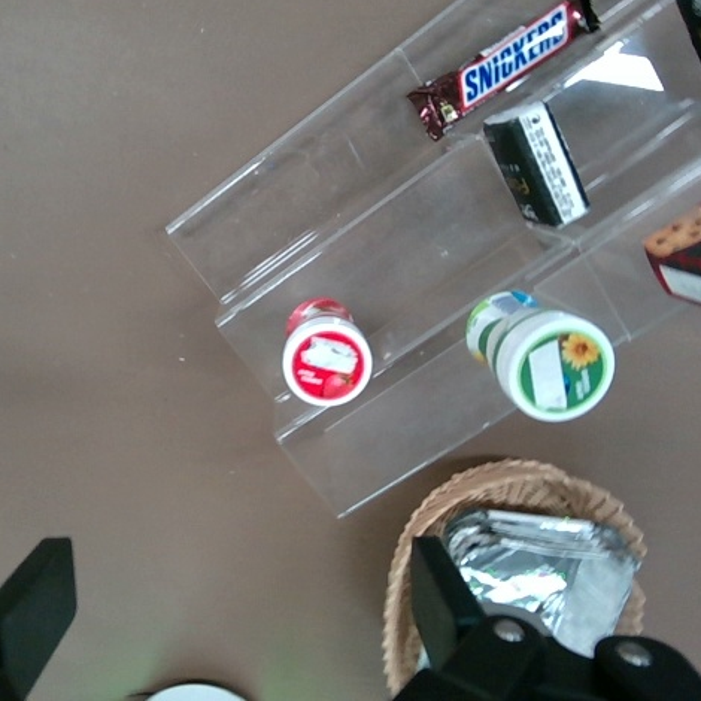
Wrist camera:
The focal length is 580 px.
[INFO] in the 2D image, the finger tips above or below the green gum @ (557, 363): below
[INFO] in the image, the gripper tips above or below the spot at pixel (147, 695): above
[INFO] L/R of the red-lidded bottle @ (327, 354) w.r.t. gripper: right
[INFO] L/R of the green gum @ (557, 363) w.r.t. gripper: right
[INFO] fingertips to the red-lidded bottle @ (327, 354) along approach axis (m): 0.20
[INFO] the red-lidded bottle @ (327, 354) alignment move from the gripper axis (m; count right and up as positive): (0.04, 0.02)
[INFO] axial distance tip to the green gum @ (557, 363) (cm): 14
